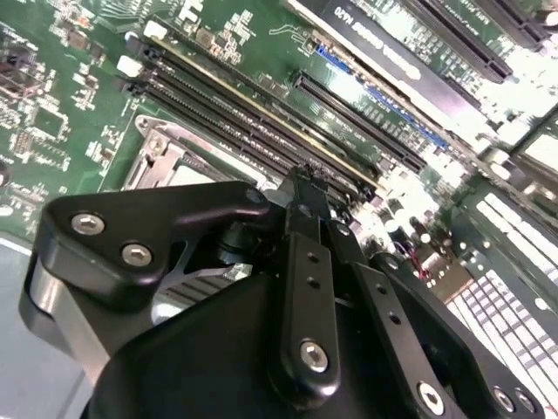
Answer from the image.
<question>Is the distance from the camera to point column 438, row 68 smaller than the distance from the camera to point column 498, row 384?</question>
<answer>No</answer>
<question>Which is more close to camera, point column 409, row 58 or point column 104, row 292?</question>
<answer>Point column 104, row 292</answer>
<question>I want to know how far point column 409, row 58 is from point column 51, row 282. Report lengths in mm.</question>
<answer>120 mm</answer>
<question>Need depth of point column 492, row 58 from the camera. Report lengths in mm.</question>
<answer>171 mm</answer>
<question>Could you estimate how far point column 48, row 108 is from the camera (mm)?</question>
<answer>188 mm</answer>
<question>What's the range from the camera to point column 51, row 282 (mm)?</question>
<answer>71 mm</answer>
